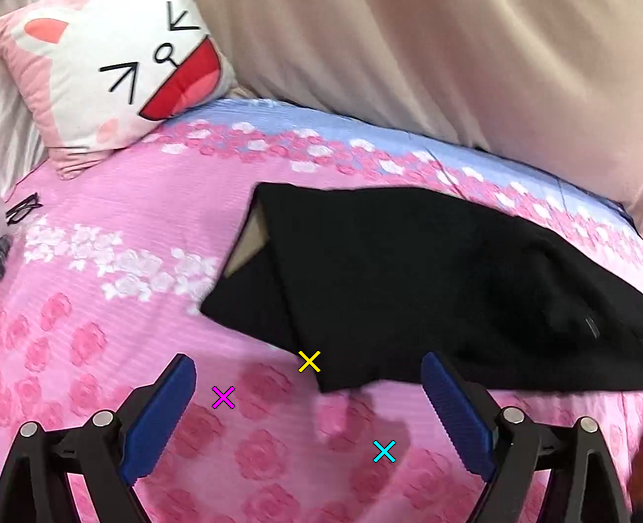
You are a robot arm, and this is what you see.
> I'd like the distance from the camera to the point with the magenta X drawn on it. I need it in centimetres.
Approximately 17.2 cm.
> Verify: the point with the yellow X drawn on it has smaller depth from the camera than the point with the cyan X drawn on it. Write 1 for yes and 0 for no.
0
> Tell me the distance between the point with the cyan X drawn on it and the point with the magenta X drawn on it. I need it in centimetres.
roughly 10.8 cm
